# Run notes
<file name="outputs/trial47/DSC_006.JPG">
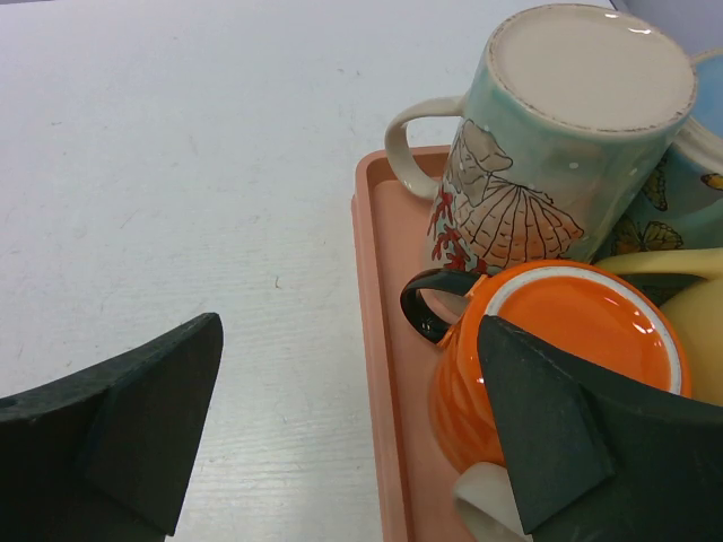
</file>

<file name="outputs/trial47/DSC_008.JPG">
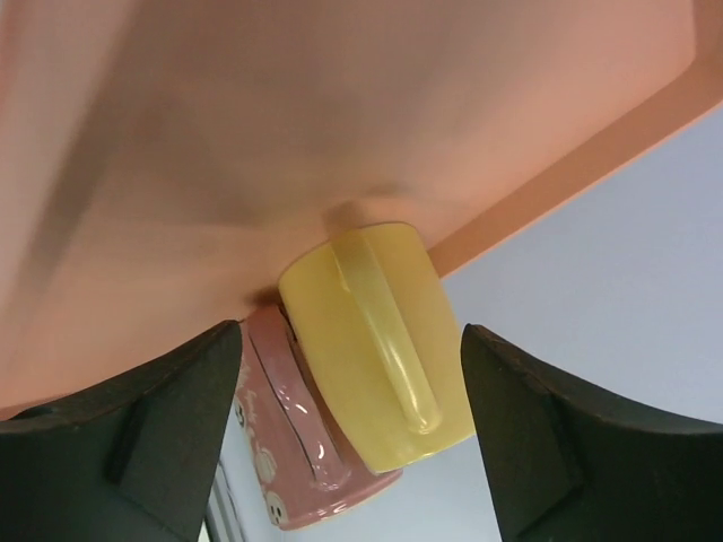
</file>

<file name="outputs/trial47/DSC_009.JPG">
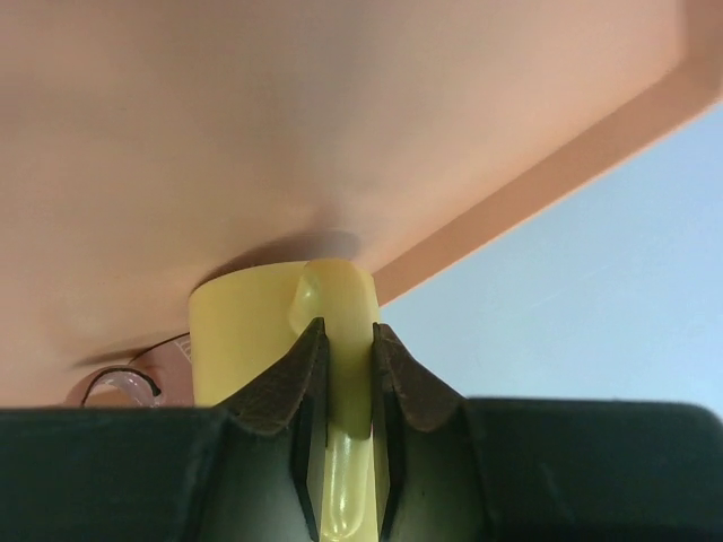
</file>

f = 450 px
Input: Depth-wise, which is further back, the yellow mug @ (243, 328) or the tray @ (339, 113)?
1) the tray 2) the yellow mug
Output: 2) the yellow mug
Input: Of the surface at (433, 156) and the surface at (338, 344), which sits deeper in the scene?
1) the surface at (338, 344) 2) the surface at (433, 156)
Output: 2) the surface at (433, 156)
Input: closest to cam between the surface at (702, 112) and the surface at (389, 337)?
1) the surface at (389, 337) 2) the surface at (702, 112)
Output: 1) the surface at (389, 337)
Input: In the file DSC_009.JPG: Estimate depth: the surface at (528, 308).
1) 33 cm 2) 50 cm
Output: 1) 33 cm
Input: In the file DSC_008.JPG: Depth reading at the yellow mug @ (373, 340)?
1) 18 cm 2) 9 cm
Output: 1) 18 cm
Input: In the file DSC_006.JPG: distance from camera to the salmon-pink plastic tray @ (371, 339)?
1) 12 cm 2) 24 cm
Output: 2) 24 cm
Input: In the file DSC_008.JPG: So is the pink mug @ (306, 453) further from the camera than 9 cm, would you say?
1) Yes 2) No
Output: 1) Yes
